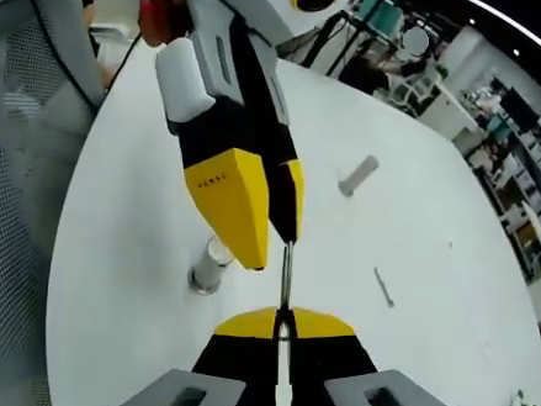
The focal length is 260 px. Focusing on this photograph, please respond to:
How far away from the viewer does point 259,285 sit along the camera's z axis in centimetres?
22.3

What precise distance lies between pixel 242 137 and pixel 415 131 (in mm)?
788

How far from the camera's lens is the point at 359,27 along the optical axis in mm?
1526

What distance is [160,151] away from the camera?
26.0cm

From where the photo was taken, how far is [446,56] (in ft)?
12.566

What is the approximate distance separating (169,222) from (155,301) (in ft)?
0.239

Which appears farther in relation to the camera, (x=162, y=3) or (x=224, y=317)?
(x=224, y=317)

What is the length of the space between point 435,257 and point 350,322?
0.772ft

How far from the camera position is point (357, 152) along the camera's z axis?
43.9 centimetres

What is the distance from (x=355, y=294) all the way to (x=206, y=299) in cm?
15.8

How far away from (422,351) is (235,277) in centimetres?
25.1

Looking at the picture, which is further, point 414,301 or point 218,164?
point 414,301

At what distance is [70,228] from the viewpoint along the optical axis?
0.173 metres

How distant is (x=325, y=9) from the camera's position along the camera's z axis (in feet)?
0.377

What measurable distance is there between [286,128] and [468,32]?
6.174 m

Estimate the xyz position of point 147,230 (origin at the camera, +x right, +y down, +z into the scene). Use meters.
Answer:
(-0.106, 0.024, 0.207)

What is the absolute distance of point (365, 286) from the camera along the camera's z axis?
0.272 m

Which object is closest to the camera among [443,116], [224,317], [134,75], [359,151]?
[224,317]

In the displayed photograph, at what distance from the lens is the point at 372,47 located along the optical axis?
1.970 m

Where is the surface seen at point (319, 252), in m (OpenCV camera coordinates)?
(0.053, 0.053, 0.274)

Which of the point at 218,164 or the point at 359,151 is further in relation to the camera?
the point at 359,151

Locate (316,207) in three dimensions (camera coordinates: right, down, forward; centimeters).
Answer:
(5.5, 0.6, 31.0)

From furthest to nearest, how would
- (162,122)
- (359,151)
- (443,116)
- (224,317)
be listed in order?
(443,116)
(359,151)
(162,122)
(224,317)
